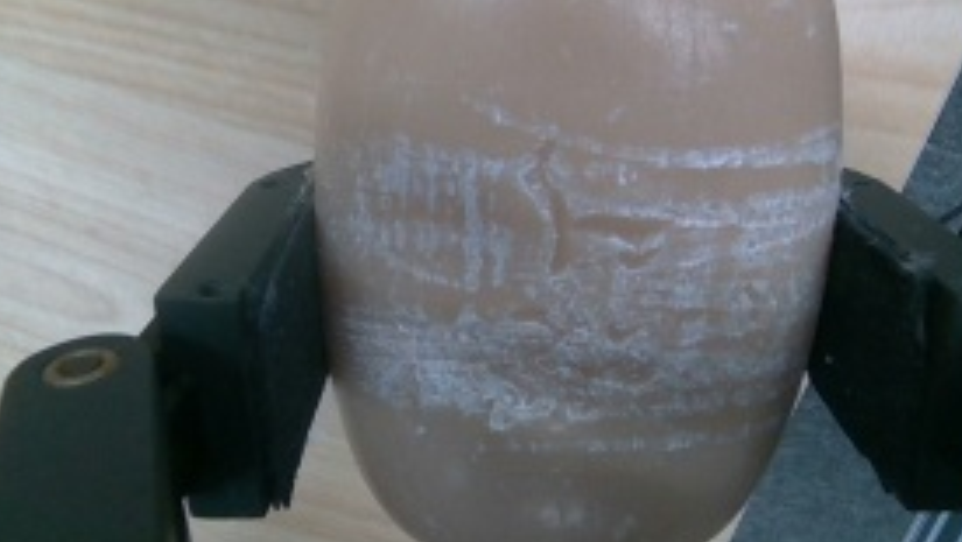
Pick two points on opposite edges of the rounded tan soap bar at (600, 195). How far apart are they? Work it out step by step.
True size ≈ 5.5 cm
Edges: (316, 195), (834, 195)
Size in the image = 834 - 316 = 518 px
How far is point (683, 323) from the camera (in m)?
0.076
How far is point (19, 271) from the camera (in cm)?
16.0
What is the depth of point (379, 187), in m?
0.076
